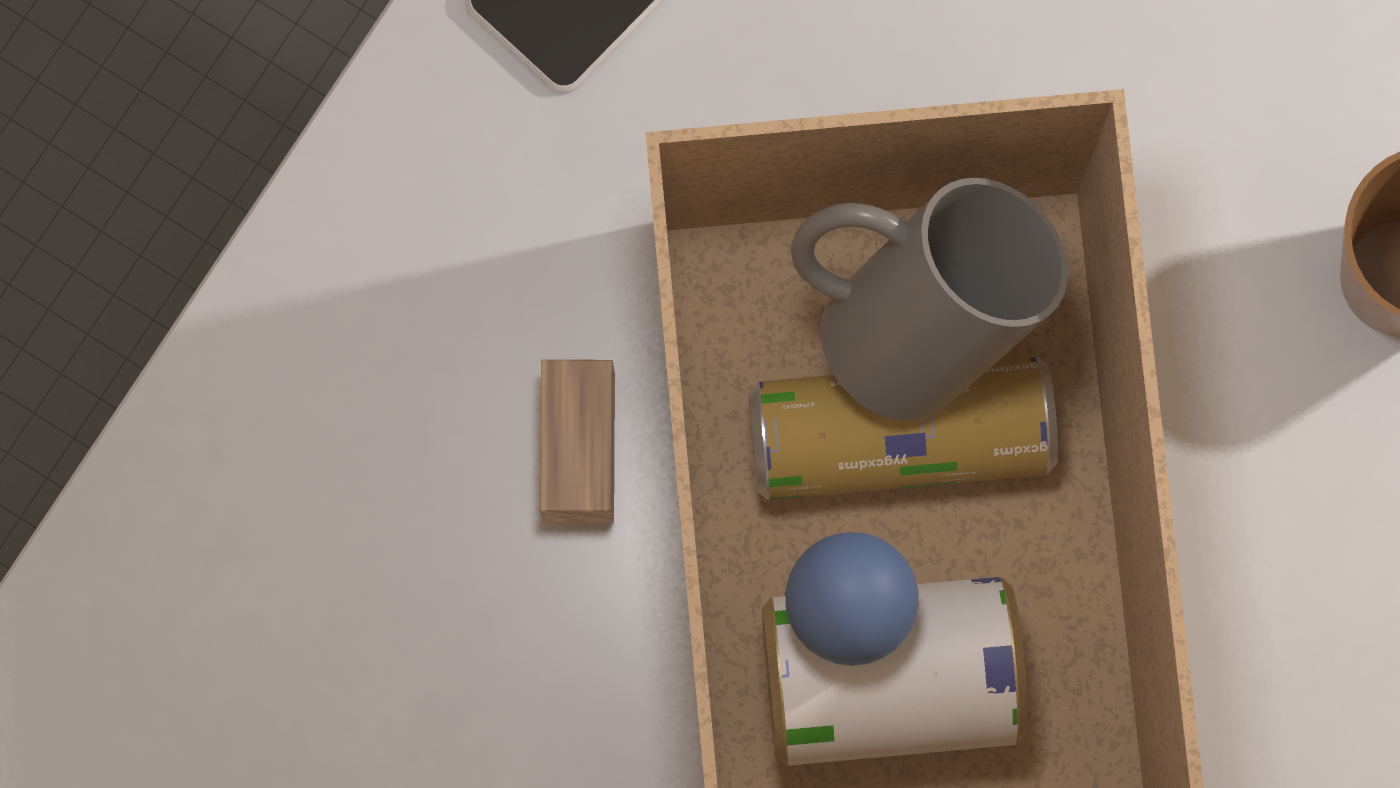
Distance of the can at (906,689) relative to point (720,73)?
A: 0.5 ft
B: 2.1 ft
C: 1.0 ft
D: 0.3 ft
C: 1.0 ft
If I'm looking through this camera, how far away is the can at (906,689)?
A: 5.3 ft
B: 24.8 ft
C: 11.5 ft
A: 5.3 ft
Tell me the distance from the viewpoint to the block at (577,440).
A: 5.5 ft
B: 19.5 ft
C: 10.4 ft
D: 36.7 ft
A: 5.5 ft
For the log: distance between the ball at (851,598) and the block at (577,440)?
A: 0.6 ft
B: 1.0 ft
C: 0.3 ft
D: 1.8 ft
A: 0.6 ft
From where this photo was taken, how far away is point (750,643)?
A: 9.7 ft
B: 5.6 ft
C: 16.9 ft
D: 3.2 ft
B: 5.6 ft
what's the real distance point (826,451) to point (804,394)
0.1 ft
Where along the depth axis is the ball at (851,598), counting from the camera?
A: 9.2 ft
B: 2.9 ft
C: 5.2 ft
C: 5.2 ft
